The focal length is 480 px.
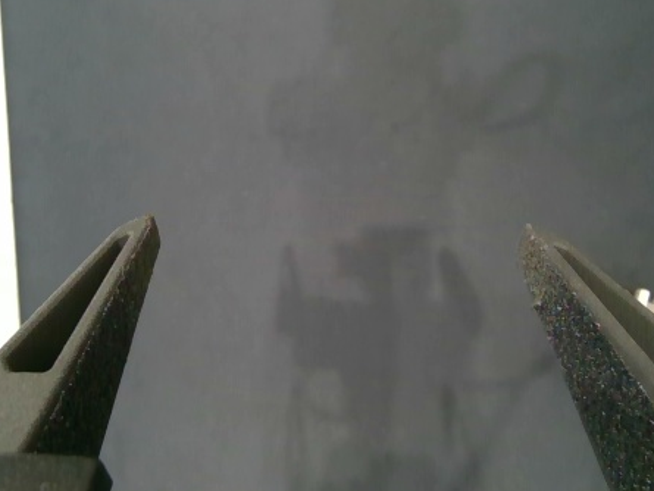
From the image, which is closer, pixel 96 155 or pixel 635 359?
pixel 635 359

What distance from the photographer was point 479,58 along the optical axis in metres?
0.306

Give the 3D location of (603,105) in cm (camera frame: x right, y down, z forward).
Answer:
(16.7, -8.5, 29.9)

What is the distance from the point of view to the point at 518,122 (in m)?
0.305

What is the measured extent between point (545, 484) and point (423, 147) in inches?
9.08

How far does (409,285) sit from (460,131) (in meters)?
0.104

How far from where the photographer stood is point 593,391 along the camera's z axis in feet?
0.314

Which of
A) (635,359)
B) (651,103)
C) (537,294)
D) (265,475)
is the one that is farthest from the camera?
(265,475)

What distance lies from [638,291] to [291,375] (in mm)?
225

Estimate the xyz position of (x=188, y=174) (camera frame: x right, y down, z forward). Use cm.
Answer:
(-9.8, -5.0, 33.3)

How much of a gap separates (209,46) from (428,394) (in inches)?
11.04

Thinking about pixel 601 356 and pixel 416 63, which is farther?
pixel 416 63

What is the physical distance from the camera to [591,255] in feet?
0.993

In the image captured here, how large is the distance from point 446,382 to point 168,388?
0.646ft

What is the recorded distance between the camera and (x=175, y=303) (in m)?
0.339

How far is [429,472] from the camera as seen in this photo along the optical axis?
32.1 centimetres

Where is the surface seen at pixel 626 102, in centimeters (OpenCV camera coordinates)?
(18.0, -8.6, 29.7)

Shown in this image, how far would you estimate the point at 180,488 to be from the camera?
0.344 metres

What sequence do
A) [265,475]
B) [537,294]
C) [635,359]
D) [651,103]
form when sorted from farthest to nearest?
1. [265,475]
2. [651,103]
3. [537,294]
4. [635,359]

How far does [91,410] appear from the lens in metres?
0.081

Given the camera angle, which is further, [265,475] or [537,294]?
[265,475]

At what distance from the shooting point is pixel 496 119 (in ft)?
1.007

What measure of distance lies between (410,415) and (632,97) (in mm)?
241
